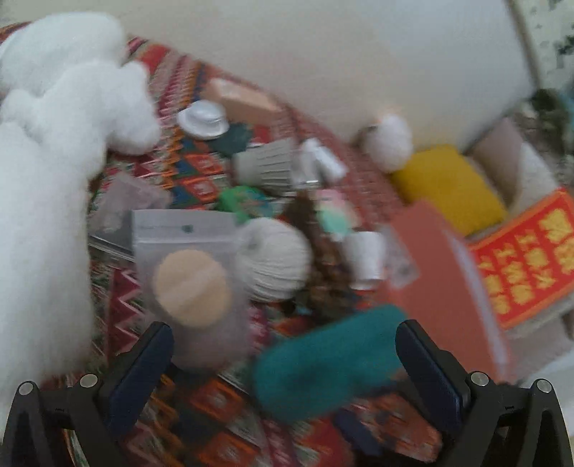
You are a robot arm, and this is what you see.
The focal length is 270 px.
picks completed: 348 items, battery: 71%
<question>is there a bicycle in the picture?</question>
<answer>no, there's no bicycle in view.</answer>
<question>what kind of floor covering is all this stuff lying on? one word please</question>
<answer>rug</answer>
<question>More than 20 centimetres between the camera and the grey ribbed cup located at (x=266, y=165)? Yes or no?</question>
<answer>Yes</answer>
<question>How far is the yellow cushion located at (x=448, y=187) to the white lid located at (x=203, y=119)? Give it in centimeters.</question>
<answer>75.0 centimetres</answer>
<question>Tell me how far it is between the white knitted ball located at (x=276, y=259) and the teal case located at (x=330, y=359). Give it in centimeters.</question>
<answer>8.2 centimetres</answer>
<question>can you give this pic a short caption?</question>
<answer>assorted items scattered on a patterned rug</answer>
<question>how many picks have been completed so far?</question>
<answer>348 items have been picked so far.</answer>
